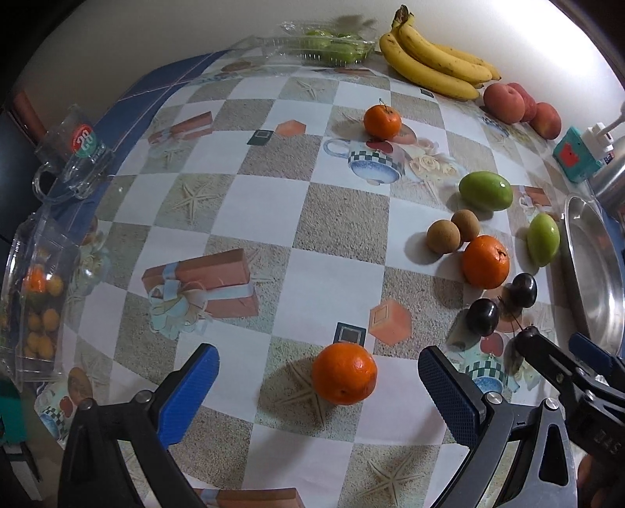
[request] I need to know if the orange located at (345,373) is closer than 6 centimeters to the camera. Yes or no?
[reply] no
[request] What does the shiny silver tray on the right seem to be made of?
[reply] It seems to be made of metal.
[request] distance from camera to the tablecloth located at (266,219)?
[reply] 17.8 centimeters
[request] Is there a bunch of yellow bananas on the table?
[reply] Yes, there is.
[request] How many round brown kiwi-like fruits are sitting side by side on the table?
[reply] Two
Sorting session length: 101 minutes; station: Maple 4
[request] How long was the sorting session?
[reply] 101 minutes
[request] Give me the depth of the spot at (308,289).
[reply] 16.1 centimeters
